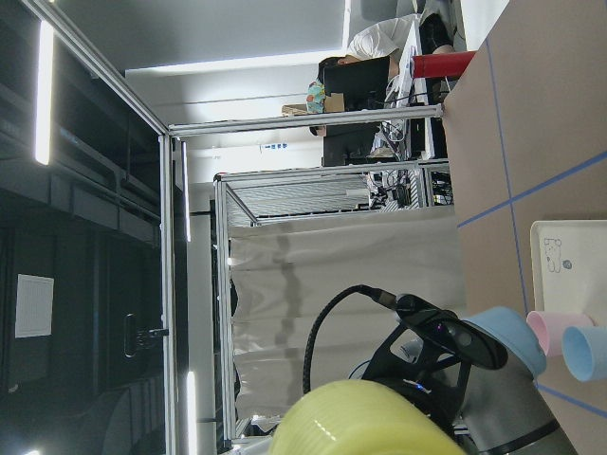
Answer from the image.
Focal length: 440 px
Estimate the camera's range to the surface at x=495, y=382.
around 0.430 meters

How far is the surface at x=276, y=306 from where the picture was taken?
around 1.978 meters

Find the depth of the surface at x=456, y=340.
around 0.415 meters

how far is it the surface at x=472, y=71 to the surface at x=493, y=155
around 0.253 meters

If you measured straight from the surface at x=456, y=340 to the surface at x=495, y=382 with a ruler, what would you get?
around 0.064 meters

